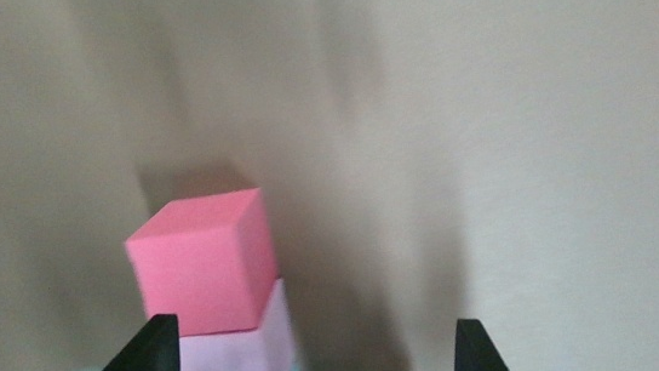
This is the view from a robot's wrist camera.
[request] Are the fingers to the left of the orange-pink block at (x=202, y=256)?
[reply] no
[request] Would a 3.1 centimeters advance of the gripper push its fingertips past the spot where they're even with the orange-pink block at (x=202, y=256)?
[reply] no
